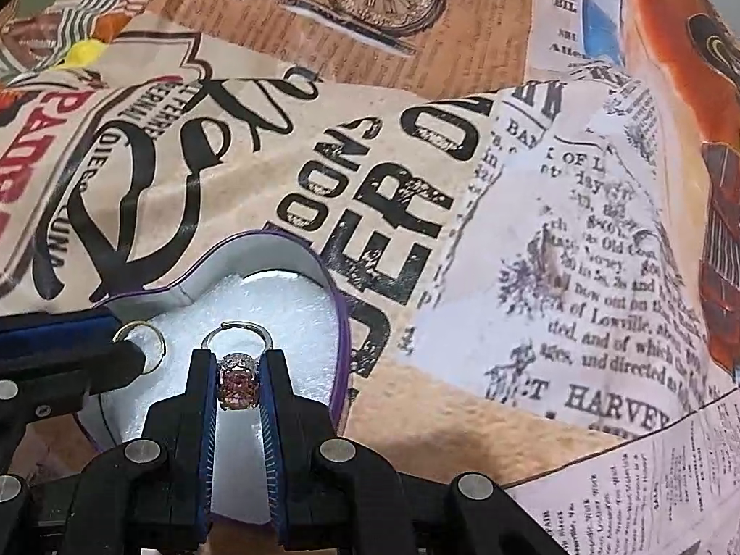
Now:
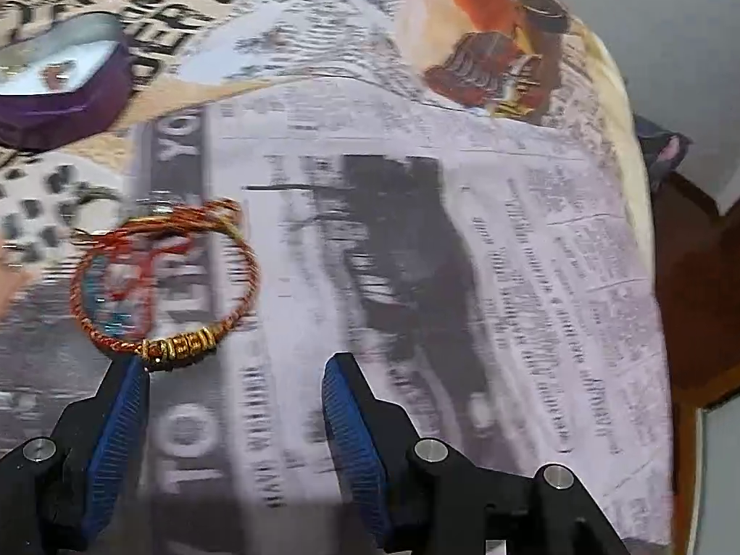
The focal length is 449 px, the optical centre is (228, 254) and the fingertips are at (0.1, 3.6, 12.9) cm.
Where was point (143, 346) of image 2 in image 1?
out of view
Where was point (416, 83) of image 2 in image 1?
[700, 348]
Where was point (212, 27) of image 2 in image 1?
[455, 227]
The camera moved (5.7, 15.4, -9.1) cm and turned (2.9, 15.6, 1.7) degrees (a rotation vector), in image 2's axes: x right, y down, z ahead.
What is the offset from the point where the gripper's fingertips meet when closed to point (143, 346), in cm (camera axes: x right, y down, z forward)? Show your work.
In image 1: out of view, so can't triangulate
Estimated depth ~ 12.7 cm
Right of the camera = (x - centre x) * depth / focal length = (143 - 228) * 12.7 / 449 = -2.4 cm
Down from the camera = (y - centre y) * depth / focal length = (346 - 254) * 12.7 / 449 = 2.6 cm
From the fingertips = (right, down, depth) - fingertips = (-2.4, 2.6, 12.7) - (0.1, 3.6, 12.9) = (-2.5, -1.0, -0.2) cm
Would the fingertips close on that exact spot? maybe
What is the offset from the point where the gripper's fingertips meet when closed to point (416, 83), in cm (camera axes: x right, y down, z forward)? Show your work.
In image 1: (700, 348)
Lens distortion: too large to triangulate
Estimated depth ~ 24.6 cm
Right of the camera ~ 11.6 cm
Down from the camera ~ -10.6 cm
From the fingertips = (right, down, depth) - fingertips = (11.6, -10.6, 24.6) - (0.1, 3.6, 12.9) = (11.5, -14.2, 11.7) cm
Would the fingertips close on that exact spot? no
